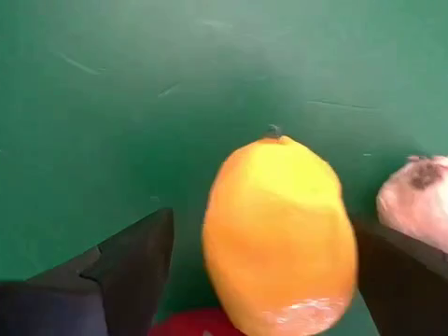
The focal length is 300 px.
Find: distance between gripper tips and the lemon at pixel [279, 238]. Use inches.
=> 1.2 inches
